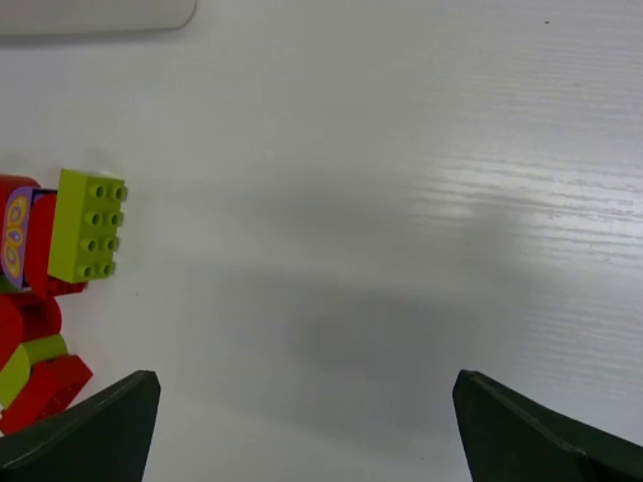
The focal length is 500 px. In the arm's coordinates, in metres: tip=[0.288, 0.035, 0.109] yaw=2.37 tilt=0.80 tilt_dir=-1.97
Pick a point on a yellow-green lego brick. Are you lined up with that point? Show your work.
Yellow-green lego brick: at (89, 197)
Going straight down, the gripper lands at: (388, 322)
Offset right in the picture ≈ -0.167 m
Offset up in the picture ≈ 0.067 m
Picture right, in the arm's axes = (cos(yaw), sin(yaw)) = (cos(2.37), sin(2.37)) = (-0.717, 0.697)
Picture up, in the arm's axes = (-sin(yaw), cos(yaw)) = (-0.697, -0.717)
Move = offset right · picture right + offset up · picture up = -0.167 · (-0.717, 0.697) + 0.067 · (-0.697, -0.717) = (0.073, -0.164) m
Target = tip + move = (0.288, 0.035) + (0.073, -0.164) = (0.361, -0.129) m
Length of the move = √(0.073² + (-0.164)²) = 0.180 m
Lined up (within 0.02 m)? 0.180 ≥ 0.02, so no
